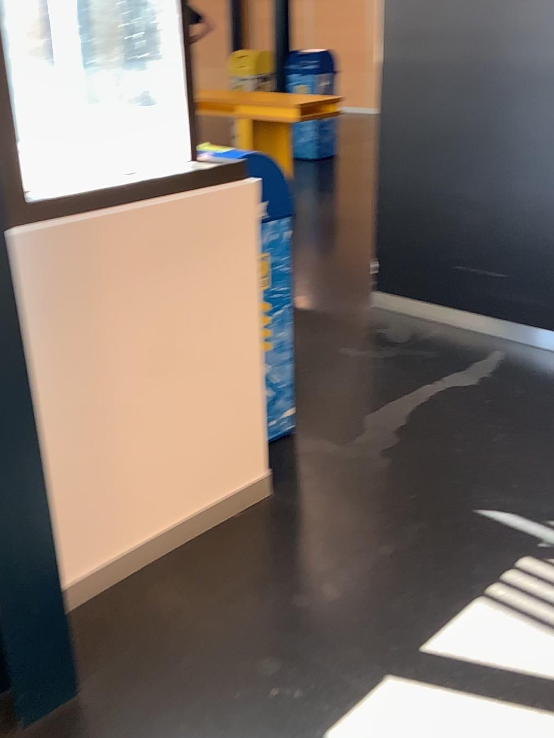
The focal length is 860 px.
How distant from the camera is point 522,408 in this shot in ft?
11.3

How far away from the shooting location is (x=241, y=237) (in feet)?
8.68

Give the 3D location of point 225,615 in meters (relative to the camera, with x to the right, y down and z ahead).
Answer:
(-0.14, 0.67, 2.34)

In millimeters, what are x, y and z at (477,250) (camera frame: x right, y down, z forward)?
(951, -563, 4087)

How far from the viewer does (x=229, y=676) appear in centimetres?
212

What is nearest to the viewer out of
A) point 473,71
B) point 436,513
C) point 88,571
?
point 88,571

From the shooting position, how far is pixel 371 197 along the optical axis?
4.43m

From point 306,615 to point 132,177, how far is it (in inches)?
50.8

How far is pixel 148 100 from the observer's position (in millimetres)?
2362

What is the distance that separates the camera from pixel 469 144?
3.94 meters

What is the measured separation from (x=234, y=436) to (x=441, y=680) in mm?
1048

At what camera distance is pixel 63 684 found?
2.06 m

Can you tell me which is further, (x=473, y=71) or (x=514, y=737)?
(x=473, y=71)

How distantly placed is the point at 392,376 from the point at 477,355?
0.47 m

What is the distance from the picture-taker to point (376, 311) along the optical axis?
4499mm

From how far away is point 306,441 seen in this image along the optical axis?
3264 millimetres

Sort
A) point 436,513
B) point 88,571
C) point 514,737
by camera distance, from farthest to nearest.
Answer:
1. point 436,513
2. point 88,571
3. point 514,737

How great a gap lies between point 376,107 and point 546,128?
911 millimetres

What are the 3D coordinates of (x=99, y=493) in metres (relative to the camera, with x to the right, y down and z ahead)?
(-0.49, 0.35, 2.39)

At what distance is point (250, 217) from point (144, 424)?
2.45ft

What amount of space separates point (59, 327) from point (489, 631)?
135cm

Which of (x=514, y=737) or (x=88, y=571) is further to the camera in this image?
(x=88, y=571)
